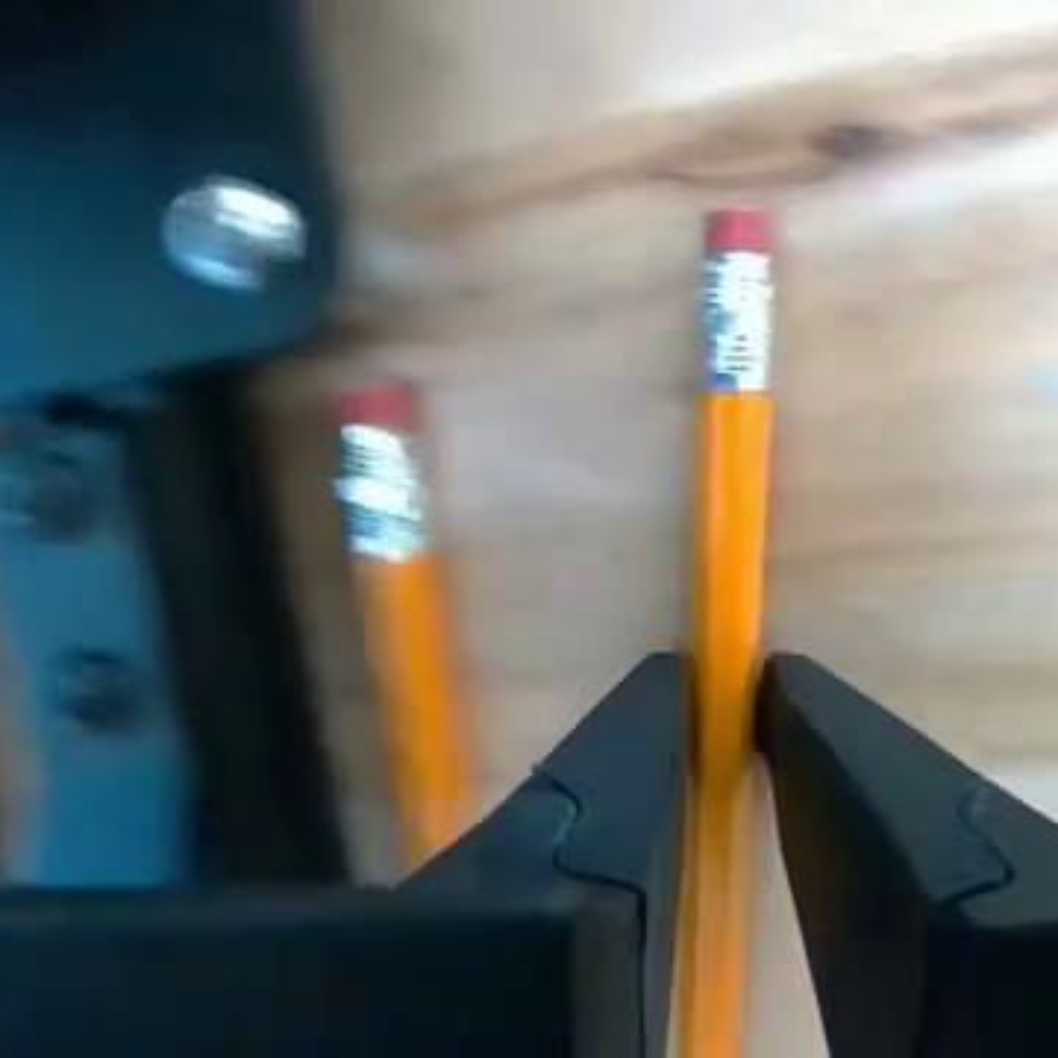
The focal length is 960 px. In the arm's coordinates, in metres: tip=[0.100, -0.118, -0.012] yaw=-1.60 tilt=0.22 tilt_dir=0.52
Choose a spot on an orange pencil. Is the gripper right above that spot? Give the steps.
Orange pencil: at (730, 559)
Spot straight below the gripper: (742, 697)
Error right in the picture: about -0.001 m
Error up in the picture: about 0.016 m
Picture right, in the arm's axes = (cos(yaw), sin(yaw)) = (cos(-1.60), sin(-1.60)) = (-0.029, -1.000)
Picture up, in the arm's axes = (-sin(yaw), cos(yaw)) = (1.000, -0.029)
Move = error right * picture right + error up * picture up = -0.001 * (-0.029, -1.000) + 0.016 * (1.000, -0.029) = (0.016, 0.001) m
New position = tip + move = (0.100, -0.118) + (0.016, 0.001) = (0.116, -0.117) m
Distance to move = sqrt(0.016^2 + 0.001^2) = 0.016 m
Lined up (within 0.02 m)? 0.016 < 0.02, so yes
